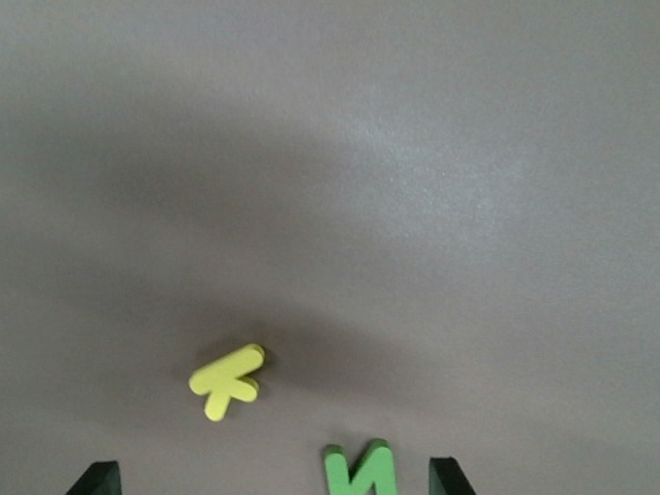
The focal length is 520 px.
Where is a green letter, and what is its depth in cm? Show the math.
Position in the image: (375, 470)
Edges: (326, 482), (395, 473)
Size in the image = sqrt((395 - 326)^2 + (482 - 473)^2) = 70 px
Actual size: about 3.0 cm
Distance = focal length * actual size / size in the image = 520 * 3.0 / 70 = 22.3 cm
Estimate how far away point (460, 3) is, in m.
0.196
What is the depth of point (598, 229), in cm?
21.3
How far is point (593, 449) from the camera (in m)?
0.233
